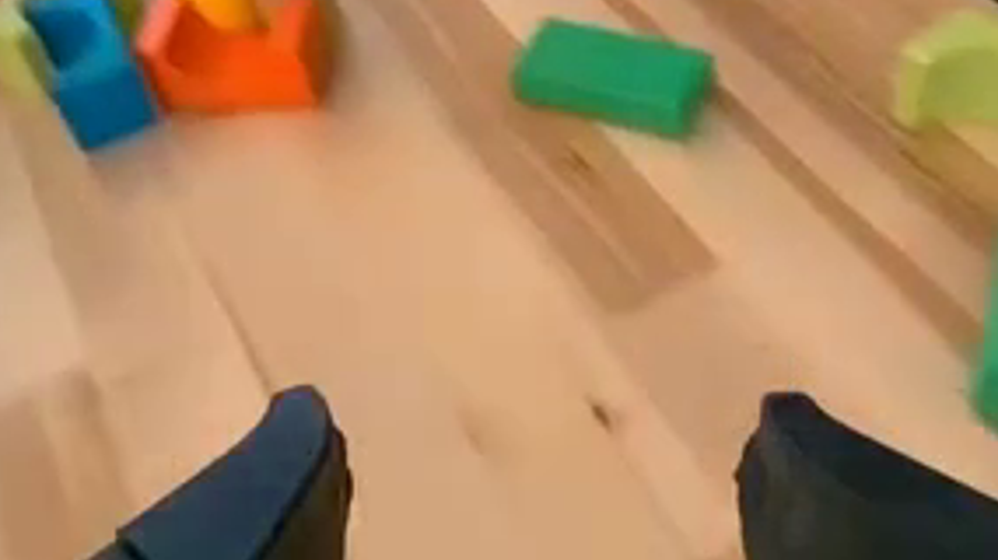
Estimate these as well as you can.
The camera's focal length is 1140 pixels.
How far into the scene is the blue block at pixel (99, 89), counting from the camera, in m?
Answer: Approx. 0.386 m.
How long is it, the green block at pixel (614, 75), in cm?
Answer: Approx. 6.1 cm.
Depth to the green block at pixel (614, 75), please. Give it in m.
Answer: Approx. 0.364 m.
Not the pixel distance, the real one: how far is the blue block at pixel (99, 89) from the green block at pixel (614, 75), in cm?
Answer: Approx. 17.3 cm.
